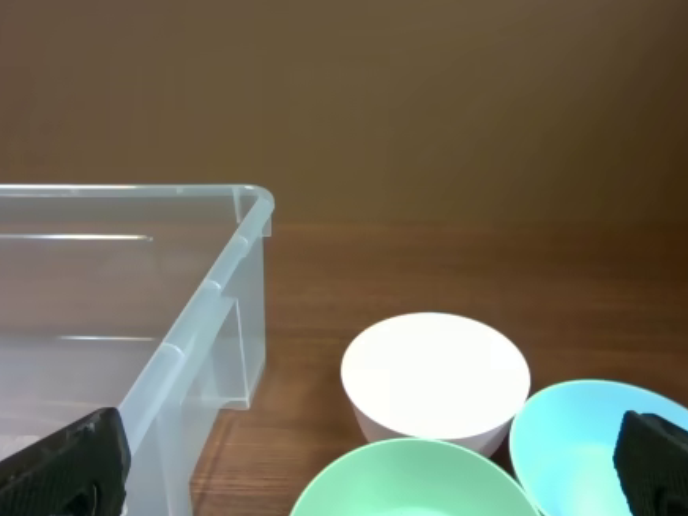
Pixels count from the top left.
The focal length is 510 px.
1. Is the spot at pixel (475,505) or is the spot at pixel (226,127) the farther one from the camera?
the spot at pixel (226,127)
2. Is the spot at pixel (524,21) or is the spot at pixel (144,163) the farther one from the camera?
the spot at pixel (144,163)
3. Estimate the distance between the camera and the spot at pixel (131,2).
21 in
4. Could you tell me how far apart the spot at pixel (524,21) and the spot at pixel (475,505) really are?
19 in
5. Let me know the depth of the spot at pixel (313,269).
22 in
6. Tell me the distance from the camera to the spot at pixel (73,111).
24 in
